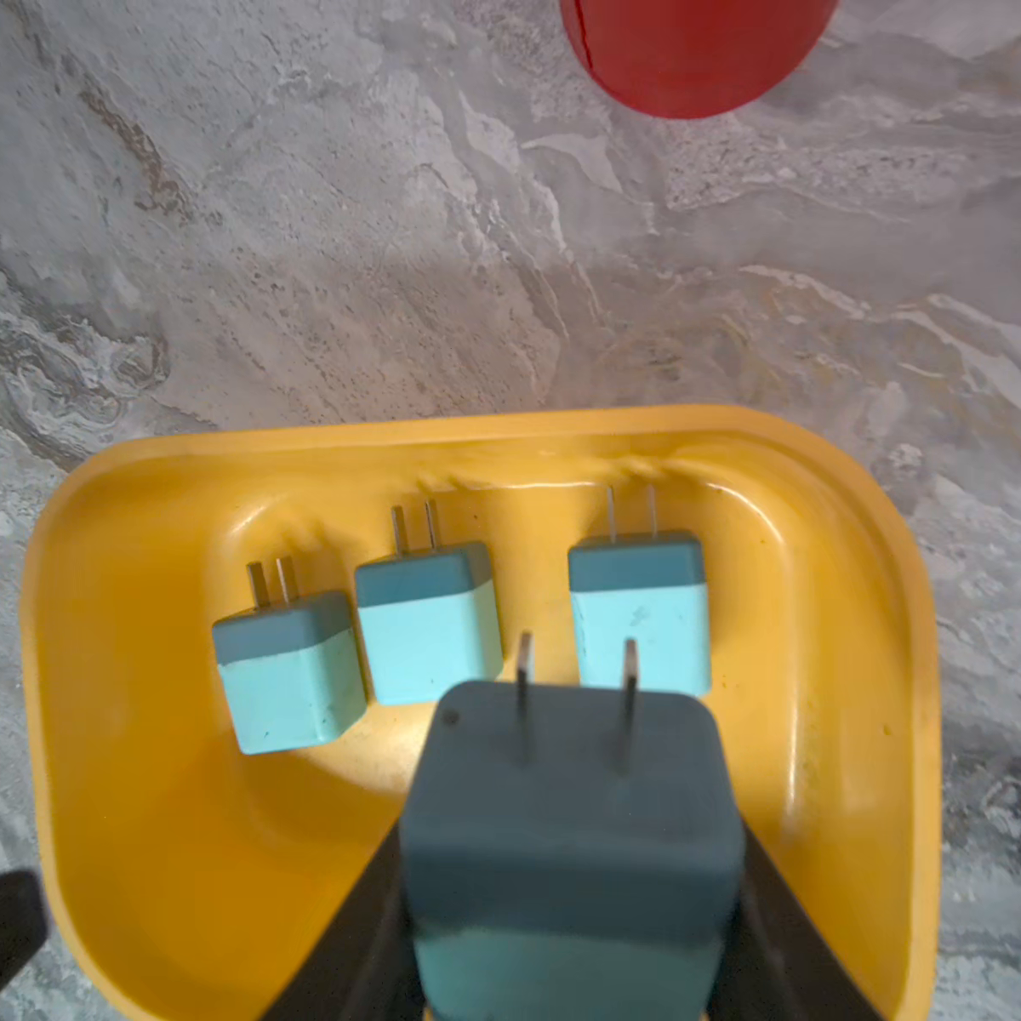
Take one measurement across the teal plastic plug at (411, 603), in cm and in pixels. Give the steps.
True size ≈ 4.4 cm
Endpoints: (358, 612), (495, 591)
Size in the image = √((495 - 358)² + (612 - 591)²) = 139 px
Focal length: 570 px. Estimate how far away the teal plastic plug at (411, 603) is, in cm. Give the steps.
Depth = focal length × true size / size in the image = 570 × 4.4 / 139 = 18.0 cm
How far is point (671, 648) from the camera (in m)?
0.168
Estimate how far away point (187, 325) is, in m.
0.228
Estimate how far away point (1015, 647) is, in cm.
17.6
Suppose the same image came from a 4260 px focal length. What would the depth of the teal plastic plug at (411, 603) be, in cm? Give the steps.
Depth = focal length × true size / size in the image = 4260 × 4.4 / 139 = 134.8 cm
